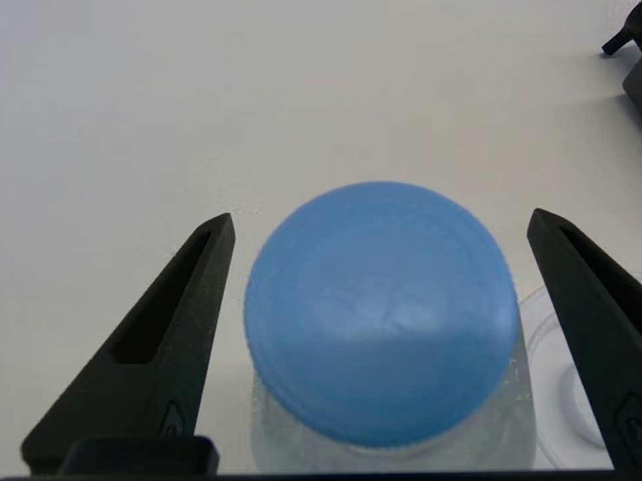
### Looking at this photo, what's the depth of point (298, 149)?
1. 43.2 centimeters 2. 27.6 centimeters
2.

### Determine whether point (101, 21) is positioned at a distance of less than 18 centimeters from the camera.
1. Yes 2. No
2.

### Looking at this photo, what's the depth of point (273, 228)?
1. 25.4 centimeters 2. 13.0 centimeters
1.

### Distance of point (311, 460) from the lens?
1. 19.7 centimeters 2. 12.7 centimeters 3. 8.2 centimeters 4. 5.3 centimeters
1.

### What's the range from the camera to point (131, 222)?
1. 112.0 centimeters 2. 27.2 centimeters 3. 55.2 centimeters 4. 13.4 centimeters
2.

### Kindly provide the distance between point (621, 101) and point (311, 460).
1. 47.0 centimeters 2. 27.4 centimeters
2.

